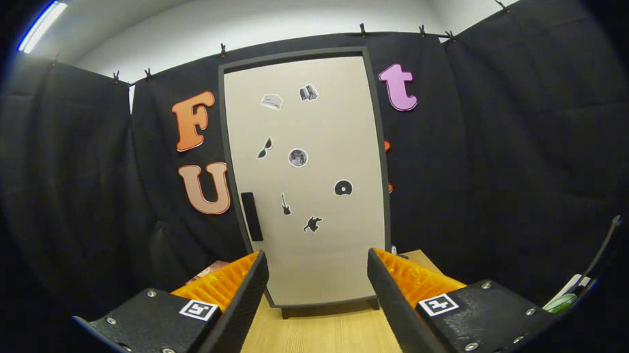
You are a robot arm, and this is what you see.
Operator: Figure out whether the spot at pixel 298,80 or the dark handle at 252,216 is nearer the camera.
Robot: The spot at pixel 298,80.
Operator: I wonder if the spot at pixel 303,144 is further away from the camera than the spot at pixel 338,18.
Robot: No.
Operator: Depth estimate for the spot at pixel 333,42, please.
Robot: 0.913 m.
Operator: Range to the spot at pixel 215,33?
Robot: 1.007 m.
Operator: How far away does the spot at pixel 206,178 sit from the point where this was shot?
Robot: 0.964 m.
Operator: Estimate the true distance between the dark handle at 252,216 and the spot at pixel 245,35.
Robot: 1.199 m.
